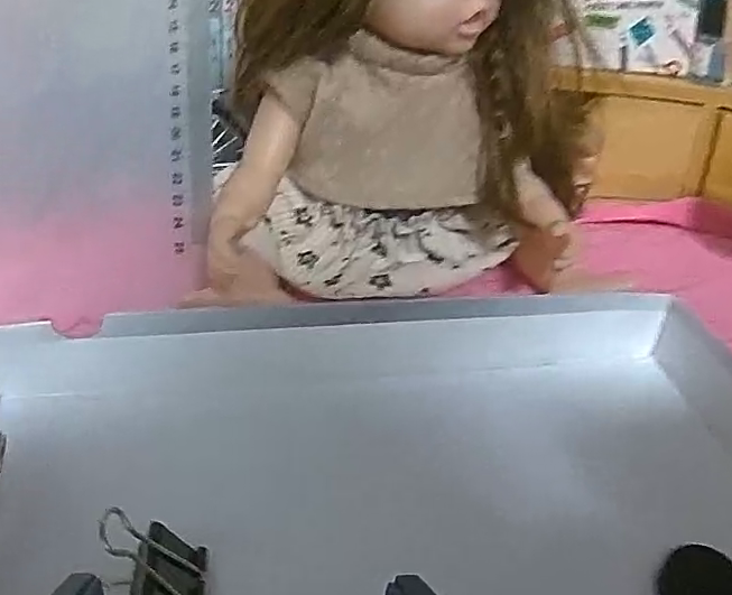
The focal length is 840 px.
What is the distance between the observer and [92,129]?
1.178 feet

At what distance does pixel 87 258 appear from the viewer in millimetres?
369

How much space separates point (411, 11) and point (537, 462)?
0.194 meters

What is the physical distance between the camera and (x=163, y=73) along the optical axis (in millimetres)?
360

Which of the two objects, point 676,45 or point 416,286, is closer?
point 416,286

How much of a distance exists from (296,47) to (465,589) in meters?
0.245

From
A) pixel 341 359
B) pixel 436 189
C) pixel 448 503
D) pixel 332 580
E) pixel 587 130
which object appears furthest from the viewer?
pixel 587 130

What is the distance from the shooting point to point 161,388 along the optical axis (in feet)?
1.021

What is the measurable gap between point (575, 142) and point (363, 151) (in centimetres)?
11.9

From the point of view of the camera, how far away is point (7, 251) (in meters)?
0.360

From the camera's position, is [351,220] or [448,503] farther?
[351,220]

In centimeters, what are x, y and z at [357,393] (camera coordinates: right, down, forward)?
(-0.3, 3.7, 32.6)

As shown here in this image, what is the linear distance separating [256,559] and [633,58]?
0.397m

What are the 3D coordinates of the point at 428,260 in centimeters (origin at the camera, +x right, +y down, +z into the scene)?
(3.2, -1.9, 42.4)

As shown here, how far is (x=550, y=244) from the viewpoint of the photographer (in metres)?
0.385

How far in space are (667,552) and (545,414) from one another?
0.261 ft

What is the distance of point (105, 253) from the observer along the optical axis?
0.371 metres

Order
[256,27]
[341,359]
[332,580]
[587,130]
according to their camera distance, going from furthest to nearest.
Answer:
[587,130], [256,27], [341,359], [332,580]

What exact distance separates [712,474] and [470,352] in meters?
0.113

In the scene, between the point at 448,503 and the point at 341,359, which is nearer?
the point at 448,503

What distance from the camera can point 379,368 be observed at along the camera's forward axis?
33.5 cm

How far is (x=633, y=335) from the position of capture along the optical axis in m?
0.373

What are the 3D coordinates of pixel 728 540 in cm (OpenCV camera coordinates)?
(13.8, 8.6, 28.2)
